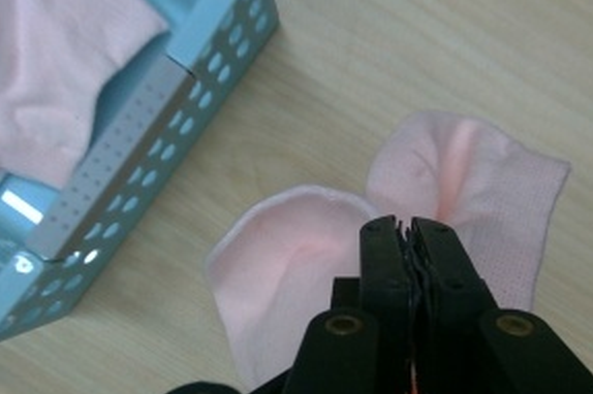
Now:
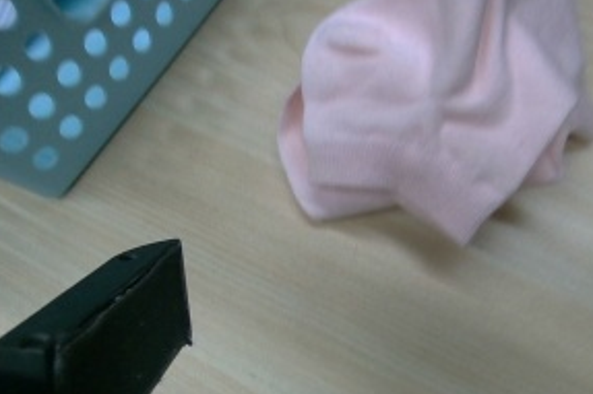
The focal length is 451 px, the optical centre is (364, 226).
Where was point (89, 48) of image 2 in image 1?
[87, 237]
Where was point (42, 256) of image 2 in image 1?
[52, 363]
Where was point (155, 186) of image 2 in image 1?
[144, 313]
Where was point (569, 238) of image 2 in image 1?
hidden
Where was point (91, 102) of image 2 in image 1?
[89, 259]
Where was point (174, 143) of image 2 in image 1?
[159, 276]
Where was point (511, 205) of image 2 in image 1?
hidden
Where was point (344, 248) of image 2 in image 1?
hidden
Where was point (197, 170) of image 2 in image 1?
[179, 303]
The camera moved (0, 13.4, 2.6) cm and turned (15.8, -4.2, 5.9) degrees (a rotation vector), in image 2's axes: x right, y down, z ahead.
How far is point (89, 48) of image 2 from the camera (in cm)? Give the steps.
Same point in image 1: (87, 237)
Lens distortion: small
Without the rotation = (87, 237) rotated by (-15.8, 4.2, -5.9) degrees = (126, 390)
Disparity in y = 390 - 48 = 342 px
Pixels from centre = 390 - 226 = 164 px
Depth = (focal length · move down - pixels from centre · move ahead) / disparity = (451 · 13.4 - 164 · 2.6) / 342 = (6043.4 - 426.4) / 342 = 5617 / 342 = 16.4 cm
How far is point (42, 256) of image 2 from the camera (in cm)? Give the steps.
Same point in image 1: (52, 363)
Lens distortion: small
Without the rotation = (52, 363) rotated by (-15.8, 4.2, -5.9) degrees = (82, 539)
Disparity in y = 539 - 256 = 283 px
Pixels from centre = 539 - 226 = 313 px
Depth = (focal length · move down - pixels from centre · move ahead) / disparity = (451 · 13.4 - 313 · 2.6) / 283 = (6043.4 - 813.8) / 283 = 5229.6 / 283 = 18.5 cm
